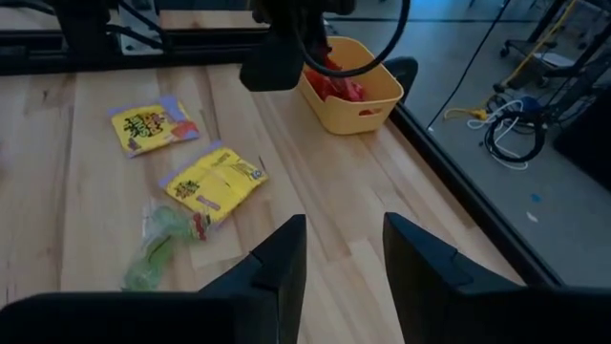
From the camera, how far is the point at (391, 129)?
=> Approximately 42.9 centimeters.
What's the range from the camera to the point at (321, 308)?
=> It's roughly 25.3 centimeters from the lens.
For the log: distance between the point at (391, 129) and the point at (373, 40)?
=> approx 245.4 centimeters
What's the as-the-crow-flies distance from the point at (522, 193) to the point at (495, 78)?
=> It comes to 130.8 centimeters.
